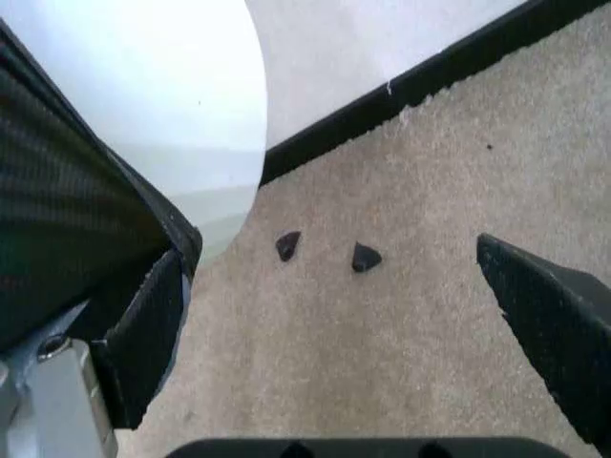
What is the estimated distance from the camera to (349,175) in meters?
0.520

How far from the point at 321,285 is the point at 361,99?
0.234 m

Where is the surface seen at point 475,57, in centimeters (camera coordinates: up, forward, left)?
(19.3, 45.0, -26.1)

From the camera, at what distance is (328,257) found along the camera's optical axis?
48.4 centimetres

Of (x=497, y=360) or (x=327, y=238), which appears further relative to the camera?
(x=327, y=238)

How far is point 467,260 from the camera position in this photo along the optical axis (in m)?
0.380

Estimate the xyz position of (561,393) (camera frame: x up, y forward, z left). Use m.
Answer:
(-0.032, 0.079, -0.068)

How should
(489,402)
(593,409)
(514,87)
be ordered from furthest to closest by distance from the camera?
(514,87) > (489,402) > (593,409)

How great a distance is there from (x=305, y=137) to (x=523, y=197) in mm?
328

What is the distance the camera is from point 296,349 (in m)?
0.455

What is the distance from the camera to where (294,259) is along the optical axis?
517 millimetres

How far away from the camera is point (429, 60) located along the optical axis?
18.00 inches

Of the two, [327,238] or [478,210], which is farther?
[327,238]

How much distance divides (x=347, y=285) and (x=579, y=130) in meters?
0.323

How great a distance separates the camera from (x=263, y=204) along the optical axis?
0.599 m

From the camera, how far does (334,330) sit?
436 millimetres

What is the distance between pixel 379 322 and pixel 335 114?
266 millimetres

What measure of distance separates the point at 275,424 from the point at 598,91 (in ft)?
1.715

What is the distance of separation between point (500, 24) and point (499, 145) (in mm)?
129

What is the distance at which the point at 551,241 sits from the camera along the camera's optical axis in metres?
0.342

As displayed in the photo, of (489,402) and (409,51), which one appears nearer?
(489,402)

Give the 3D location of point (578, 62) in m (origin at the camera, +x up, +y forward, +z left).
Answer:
(0.166, 0.396, -0.365)

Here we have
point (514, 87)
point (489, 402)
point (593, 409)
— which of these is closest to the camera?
point (593, 409)
